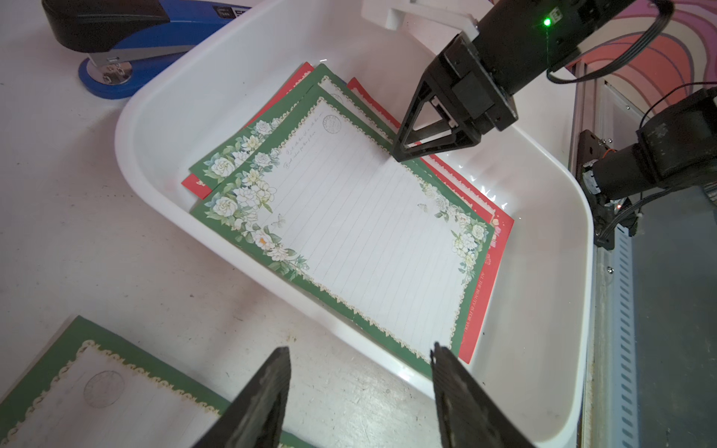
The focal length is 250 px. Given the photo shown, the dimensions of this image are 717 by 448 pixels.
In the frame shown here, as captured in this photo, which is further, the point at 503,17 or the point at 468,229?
the point at 468,229

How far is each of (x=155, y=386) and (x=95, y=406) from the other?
0.030 meters

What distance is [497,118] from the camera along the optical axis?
0.603ft

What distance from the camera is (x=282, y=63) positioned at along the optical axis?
24.4 cm

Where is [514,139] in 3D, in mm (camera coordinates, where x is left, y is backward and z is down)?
(-162, -262, -80)

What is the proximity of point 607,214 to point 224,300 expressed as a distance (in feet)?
1.623

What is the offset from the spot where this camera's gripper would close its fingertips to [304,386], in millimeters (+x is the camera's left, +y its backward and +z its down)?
(42, -95, 68)

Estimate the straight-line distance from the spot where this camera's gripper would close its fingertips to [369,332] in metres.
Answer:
0.124

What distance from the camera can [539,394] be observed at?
0.196 m

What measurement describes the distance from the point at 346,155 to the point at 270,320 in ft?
0.531

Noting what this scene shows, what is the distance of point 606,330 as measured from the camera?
0.310 m

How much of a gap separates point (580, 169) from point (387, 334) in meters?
0.403

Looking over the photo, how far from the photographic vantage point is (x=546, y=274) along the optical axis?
0.828 ft

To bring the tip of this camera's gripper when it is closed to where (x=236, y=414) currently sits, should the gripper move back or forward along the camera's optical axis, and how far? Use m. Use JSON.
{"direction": "back", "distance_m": 0.032}

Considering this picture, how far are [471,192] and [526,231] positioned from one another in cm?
7.5

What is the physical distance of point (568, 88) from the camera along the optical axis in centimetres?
47.2

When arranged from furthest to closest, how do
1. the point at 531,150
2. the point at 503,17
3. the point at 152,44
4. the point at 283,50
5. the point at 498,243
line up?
the point at 498,243
the point at 531,150
the point at 283,50
the point at 152,44
the point at 503,17

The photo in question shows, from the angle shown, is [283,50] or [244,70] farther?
[283,50]

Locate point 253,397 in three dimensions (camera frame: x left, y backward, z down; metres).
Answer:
(0.029, -0.068, 0.045)

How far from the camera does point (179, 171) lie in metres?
0.194

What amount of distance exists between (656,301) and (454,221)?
351 millimetres

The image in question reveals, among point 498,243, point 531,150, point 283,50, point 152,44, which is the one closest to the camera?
point 152,44

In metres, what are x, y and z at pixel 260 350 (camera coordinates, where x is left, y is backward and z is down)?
(0.075, -0.188, 0.091)

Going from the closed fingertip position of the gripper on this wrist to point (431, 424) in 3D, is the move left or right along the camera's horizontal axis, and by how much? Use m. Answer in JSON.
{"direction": "right", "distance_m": 0.060}

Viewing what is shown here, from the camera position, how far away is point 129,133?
13.8cm

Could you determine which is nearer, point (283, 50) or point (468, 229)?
point (283, 50)

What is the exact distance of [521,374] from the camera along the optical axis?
215mm
